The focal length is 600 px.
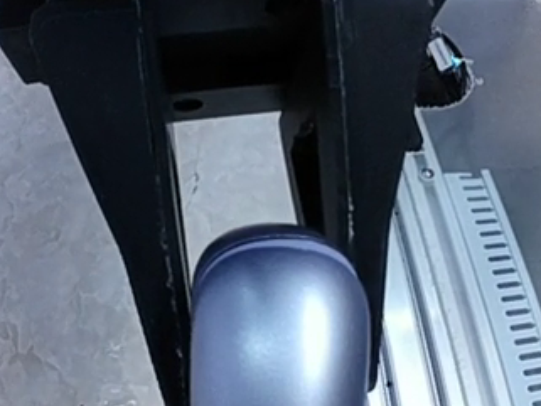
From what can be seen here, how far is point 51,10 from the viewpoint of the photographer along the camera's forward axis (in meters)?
0.09

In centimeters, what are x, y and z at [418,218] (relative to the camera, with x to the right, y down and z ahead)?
(10.5, 1.1, 41.6)

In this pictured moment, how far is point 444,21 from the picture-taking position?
1.904ft

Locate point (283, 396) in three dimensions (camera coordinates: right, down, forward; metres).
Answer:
(0.002, 0.025, 0.075)

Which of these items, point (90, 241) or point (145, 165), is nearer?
point (145, 165)

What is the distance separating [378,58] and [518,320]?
315mm

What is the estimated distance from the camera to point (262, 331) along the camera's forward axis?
7.7 centimetres

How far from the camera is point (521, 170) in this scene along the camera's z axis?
44.6 centimetres

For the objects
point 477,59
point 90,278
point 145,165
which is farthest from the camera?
point 477,59

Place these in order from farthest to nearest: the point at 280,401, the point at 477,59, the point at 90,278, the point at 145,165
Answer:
the point at 477,59 > the point at 90,278 > the point at 145,165 > the point at 280,401

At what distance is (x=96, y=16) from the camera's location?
9.4cm

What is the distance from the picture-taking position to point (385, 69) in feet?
0.33

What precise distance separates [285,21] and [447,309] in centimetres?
29.5

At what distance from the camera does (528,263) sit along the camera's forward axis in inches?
15.32

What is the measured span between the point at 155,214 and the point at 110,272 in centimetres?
30.5

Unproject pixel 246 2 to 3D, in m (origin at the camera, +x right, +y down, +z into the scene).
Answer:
(-0.004, -0.037, 0.106)

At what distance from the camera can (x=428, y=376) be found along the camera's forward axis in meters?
0.34

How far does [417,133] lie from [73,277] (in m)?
0.28

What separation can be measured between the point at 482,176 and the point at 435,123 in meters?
0.07

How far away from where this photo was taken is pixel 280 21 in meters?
0.11

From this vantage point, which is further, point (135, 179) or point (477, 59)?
point (477, 59)

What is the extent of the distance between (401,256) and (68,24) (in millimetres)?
333
